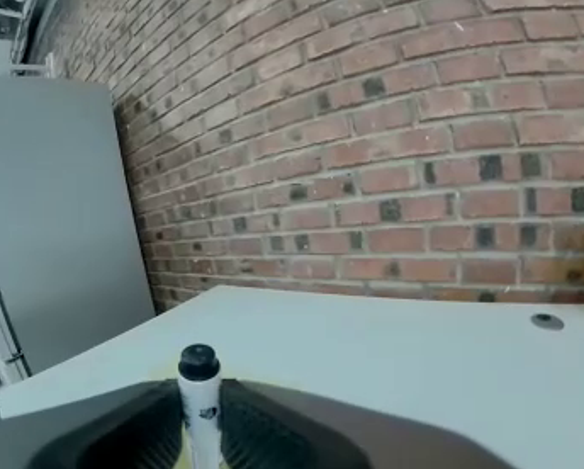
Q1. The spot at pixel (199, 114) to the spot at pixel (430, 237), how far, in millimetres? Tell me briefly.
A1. 623 mm or so.

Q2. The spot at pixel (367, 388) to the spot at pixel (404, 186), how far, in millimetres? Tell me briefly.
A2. 357 mm or so.

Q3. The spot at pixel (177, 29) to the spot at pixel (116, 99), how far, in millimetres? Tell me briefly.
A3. 401 mm or so.

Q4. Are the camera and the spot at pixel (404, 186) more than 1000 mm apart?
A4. no

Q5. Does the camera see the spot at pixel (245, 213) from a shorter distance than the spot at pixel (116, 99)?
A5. yes

